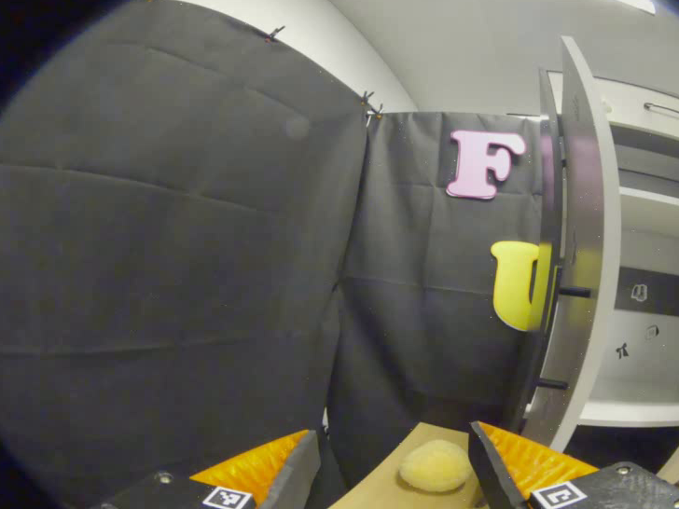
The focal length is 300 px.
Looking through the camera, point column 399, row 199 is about 105.5 centimeters away.
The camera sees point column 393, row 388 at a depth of 93.2 centimeters.
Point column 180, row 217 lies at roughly 61.2 centimeters from the camera.
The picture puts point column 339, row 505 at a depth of 44.2 centimeters.
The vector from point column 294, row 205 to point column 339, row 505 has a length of 92.3 centimeters.
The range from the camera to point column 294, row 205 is 88.6 centimeters.
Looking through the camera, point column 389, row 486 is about 52.1 centimeters away.
